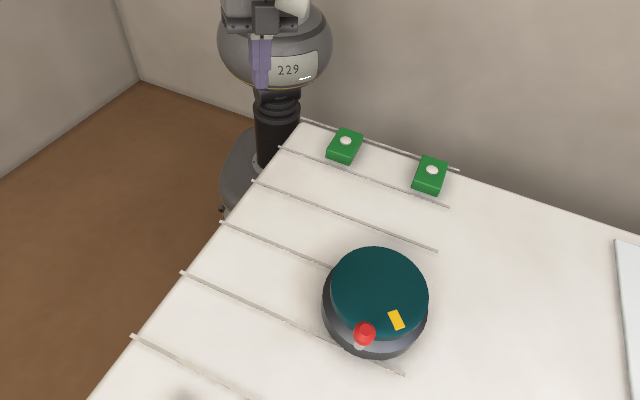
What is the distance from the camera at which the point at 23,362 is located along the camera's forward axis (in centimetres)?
119.1

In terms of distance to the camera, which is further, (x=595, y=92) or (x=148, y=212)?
(x=148, y=212)

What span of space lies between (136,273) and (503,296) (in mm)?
1267

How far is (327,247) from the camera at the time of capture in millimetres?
699

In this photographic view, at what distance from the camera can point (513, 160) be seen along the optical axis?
1594 mm

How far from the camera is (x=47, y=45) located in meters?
1.64

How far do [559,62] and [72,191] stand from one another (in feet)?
6.46

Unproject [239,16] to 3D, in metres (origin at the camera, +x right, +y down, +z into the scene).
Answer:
(-0.102, -0.232, 0.476)

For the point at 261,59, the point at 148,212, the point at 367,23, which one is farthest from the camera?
the point at 148,212

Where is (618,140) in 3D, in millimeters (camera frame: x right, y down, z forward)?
(1085, -216, 1368)

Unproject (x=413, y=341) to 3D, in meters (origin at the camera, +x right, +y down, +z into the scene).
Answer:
(0.140, 0.211, 0.562)

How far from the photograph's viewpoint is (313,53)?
100.7 cm

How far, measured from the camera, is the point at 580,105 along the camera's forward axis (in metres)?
1.34

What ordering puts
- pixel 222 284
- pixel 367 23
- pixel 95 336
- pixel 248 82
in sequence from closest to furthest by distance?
pixel 222 284, pixel 248 82, pixel 95 336, pixel 367 23

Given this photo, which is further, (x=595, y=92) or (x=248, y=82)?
(x=595, y=92)

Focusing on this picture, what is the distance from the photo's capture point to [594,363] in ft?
1.96

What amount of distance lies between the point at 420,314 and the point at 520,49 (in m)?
1.14

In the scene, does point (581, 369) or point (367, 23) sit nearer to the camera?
point (581, 369)

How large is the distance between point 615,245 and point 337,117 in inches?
50.26

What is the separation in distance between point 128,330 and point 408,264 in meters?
1.10

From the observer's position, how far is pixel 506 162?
1613 mm

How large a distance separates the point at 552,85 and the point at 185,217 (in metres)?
1.50

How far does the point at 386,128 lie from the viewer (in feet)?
5.71
